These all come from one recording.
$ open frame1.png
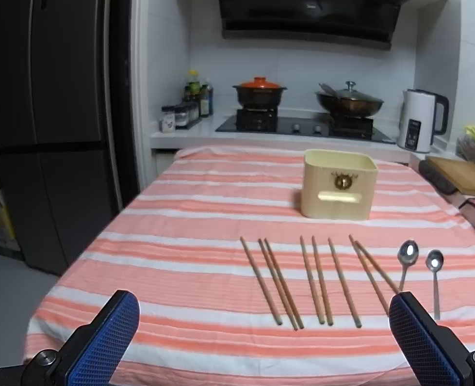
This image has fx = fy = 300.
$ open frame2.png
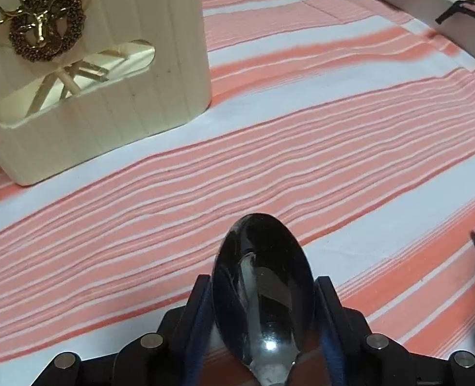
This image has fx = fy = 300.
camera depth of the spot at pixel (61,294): 0.124m.
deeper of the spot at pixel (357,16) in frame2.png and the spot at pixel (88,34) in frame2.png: The spot at pixel (357,16) in frame2.png.
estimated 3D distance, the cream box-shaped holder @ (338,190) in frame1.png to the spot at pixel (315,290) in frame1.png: 0.261m.
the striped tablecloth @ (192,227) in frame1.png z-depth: 0.620m.
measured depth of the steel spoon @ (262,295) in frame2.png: 0.096m.
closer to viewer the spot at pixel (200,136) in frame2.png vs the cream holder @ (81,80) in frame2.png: The cream holder @ (81,80) in frame2.png.
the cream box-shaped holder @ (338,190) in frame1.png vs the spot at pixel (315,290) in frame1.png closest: The spot at pixel (315,290) in frame1.png.
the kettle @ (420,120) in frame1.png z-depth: 0.961m.
